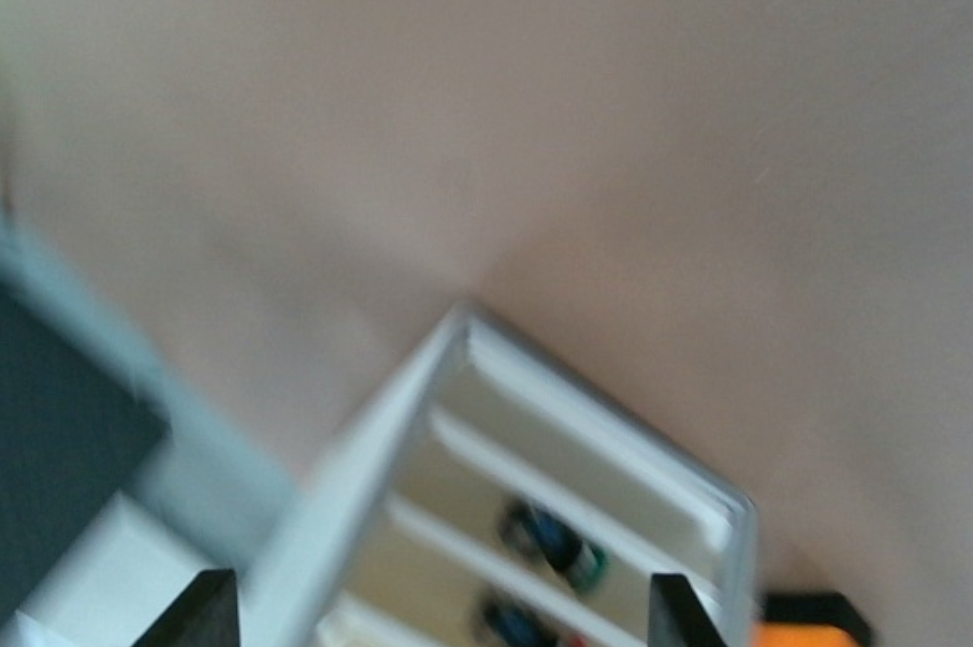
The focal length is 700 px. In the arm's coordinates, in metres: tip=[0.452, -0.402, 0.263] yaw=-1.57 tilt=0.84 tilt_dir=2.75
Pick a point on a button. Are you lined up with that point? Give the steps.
Button: at (540, 642)
Where the gripper would land, going straight down: (682, 80)
Gap right in the picture ~ 0.001 m
Gap up in the picture ~ -0.308 m
Picture right, in the arm's axes = (cos(yaw), sin(yaw)) = (cos(-1.57), sin(-1.57)) = (0.001, -1.000)
Picture up, in the arm's axes = (-sin(yaw), cos(yaw)) = (1.000, 0.001)
Move = gap right * picture right + gap up * picture up = 0.001 * (0.001, -1.000) + (-0.308) * (1.000, 0.001) = (-0.308, -0.001) m
Goal = tip + move = (0.452, -0.402) + (-0.308, -0.001) = (0.144, -0.403) m
Length of the move = sqrt((-0.308)**2 + (-0.001)**2) = 0.308 m
Lined up (within 0.02 m)? 0.308 >= 0.02, so no
